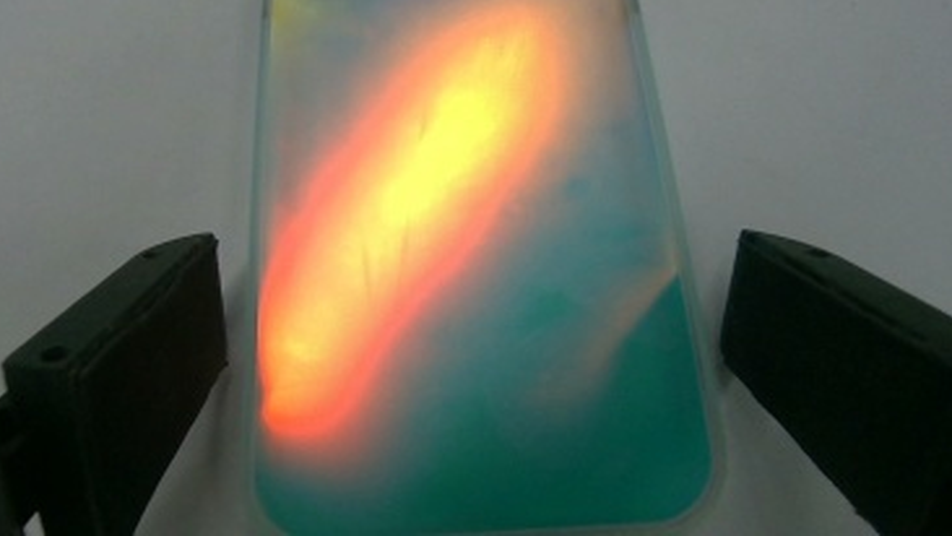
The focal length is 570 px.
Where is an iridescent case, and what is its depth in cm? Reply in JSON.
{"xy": [477, 404], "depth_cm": 8.8}
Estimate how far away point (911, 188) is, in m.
0.114
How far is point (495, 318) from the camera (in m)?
0.091
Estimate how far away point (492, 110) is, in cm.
10.1
